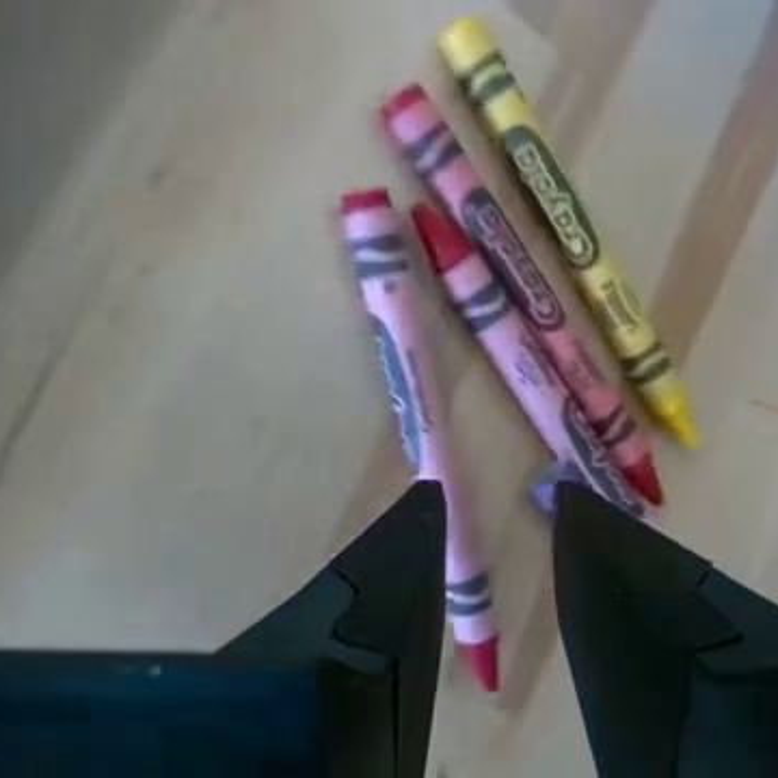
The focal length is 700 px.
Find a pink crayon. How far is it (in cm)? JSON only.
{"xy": [366, 212], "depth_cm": 11.4}
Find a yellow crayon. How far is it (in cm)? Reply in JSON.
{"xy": [472, 52], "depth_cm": 12.0}
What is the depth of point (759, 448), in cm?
15.8
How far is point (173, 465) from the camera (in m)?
0.110
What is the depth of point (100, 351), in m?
0.105
